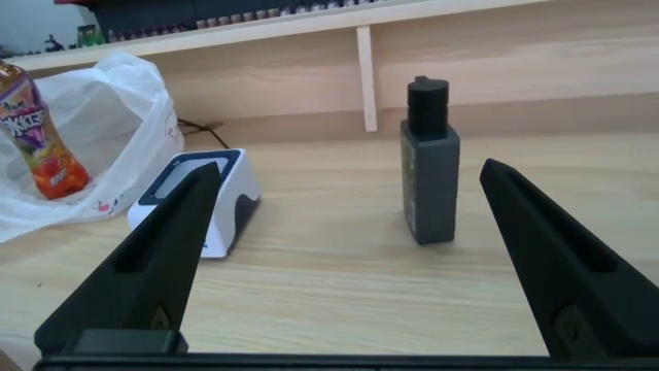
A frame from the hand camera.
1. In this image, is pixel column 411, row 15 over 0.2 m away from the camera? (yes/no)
Yes
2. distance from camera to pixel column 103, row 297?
0.07 m
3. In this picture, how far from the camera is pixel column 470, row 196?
0.34 m
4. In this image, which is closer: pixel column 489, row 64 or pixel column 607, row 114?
Pixel column 607, row 114
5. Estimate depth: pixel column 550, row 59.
0.48 m
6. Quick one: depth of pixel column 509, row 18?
0.47 m
